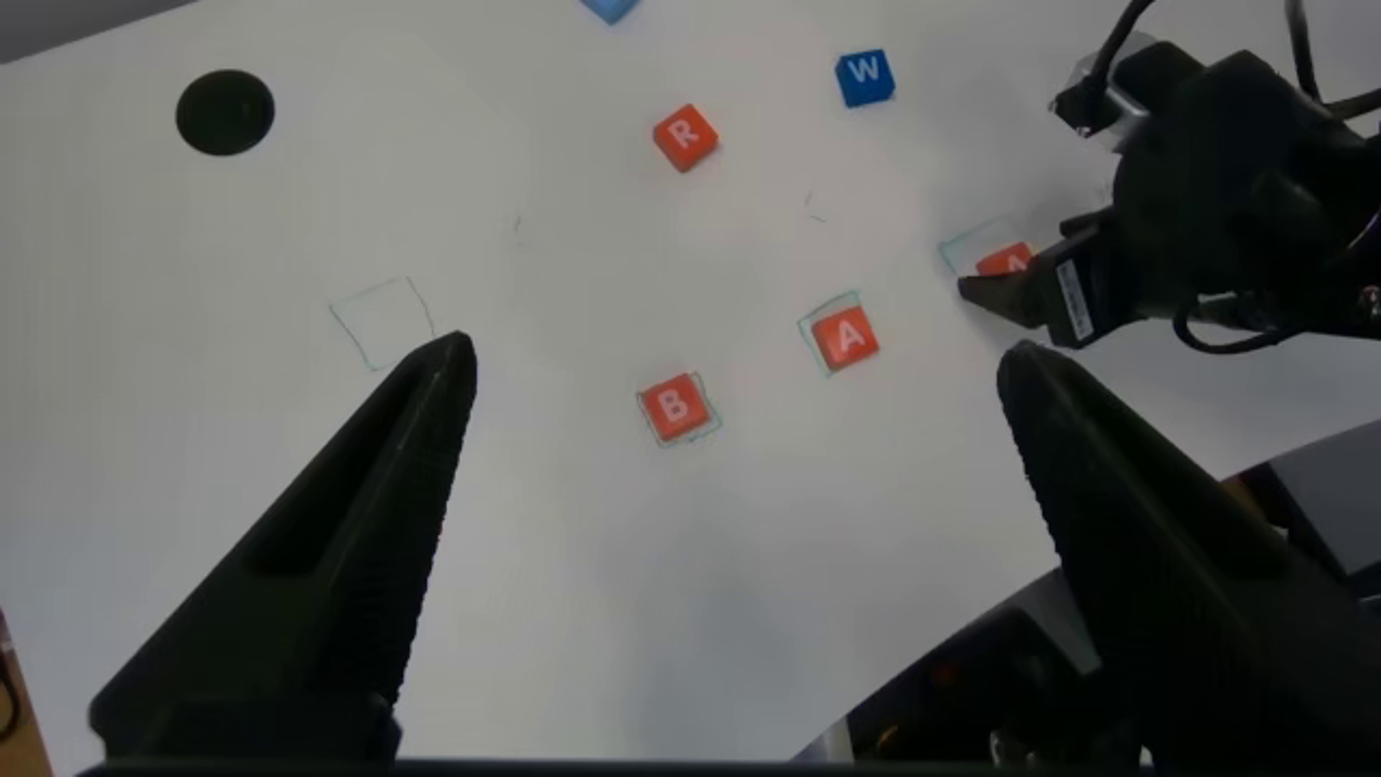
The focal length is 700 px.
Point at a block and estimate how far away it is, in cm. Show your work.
Location: (687, 139)
Opposite edges: (669, 118), (702, 157)
Apparent size = sqrt((702 - 669)^2 + (157 - 118)^2) = 51 px
Real size ≈ 3.2 cm
Depth = focal length * real size / apparent size = 700 * 3.2 / 51 = 43.9 cm
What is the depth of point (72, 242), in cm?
41.1
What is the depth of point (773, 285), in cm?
43.6
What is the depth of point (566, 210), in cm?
43.6
